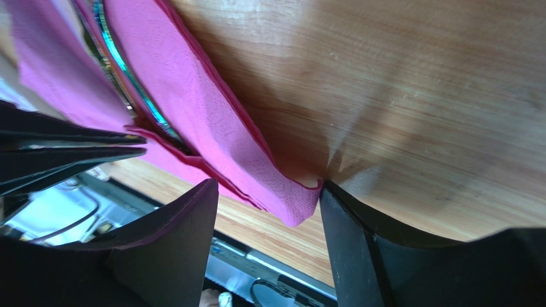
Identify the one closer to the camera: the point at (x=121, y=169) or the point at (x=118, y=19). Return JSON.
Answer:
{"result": "point at (x=118, y=19)"}
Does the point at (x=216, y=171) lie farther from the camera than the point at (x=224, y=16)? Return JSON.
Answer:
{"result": true}
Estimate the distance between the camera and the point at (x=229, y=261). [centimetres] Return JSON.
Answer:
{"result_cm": 45.1}
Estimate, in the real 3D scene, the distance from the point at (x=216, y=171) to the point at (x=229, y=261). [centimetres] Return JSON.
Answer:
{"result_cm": 31.6}
